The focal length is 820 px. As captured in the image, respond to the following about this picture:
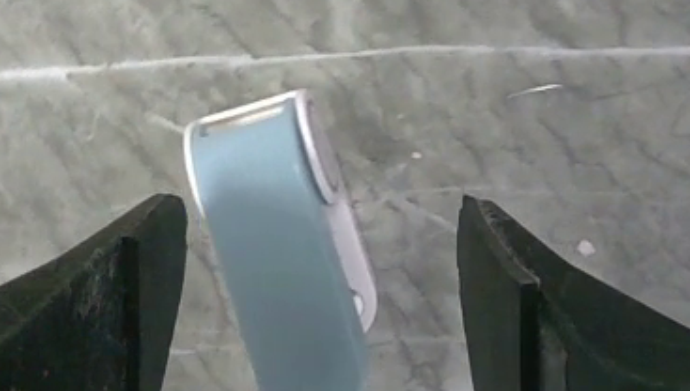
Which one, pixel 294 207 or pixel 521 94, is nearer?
pixel 294 207

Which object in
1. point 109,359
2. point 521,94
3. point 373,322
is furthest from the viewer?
point 373,322

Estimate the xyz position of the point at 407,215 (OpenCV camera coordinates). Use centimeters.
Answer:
(1.5, 0.4, 19.9)

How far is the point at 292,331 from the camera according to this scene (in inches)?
6.61

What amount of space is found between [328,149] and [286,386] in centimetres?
5.5

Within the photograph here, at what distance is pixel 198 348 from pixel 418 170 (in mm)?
74

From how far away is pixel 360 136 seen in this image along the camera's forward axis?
19.1 centimetres

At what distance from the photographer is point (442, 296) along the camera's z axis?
20.7 centimetres

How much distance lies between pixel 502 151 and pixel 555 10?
0.04m

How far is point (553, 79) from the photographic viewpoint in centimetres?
18.5

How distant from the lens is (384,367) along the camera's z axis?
8.49 inches

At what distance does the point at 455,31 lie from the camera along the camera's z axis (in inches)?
7.14

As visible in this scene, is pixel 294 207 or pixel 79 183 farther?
pixel 79 183

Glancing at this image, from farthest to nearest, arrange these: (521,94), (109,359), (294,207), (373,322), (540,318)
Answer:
(373,322), (521,94), (294,207), (109,359), (540,318)

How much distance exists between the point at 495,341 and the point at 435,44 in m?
0.09

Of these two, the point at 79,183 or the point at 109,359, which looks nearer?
the point at 109,359

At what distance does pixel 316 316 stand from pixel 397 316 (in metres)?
0.05

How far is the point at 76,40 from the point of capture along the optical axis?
18.4 centimetres

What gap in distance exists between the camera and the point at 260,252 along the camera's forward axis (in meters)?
0.17

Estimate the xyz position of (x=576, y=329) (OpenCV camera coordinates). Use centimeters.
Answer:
(2.3, 1.3, 8.2)

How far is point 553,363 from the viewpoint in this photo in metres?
0.08

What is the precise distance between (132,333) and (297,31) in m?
0.09

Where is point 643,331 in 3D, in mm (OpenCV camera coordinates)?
(30, 13, 82)
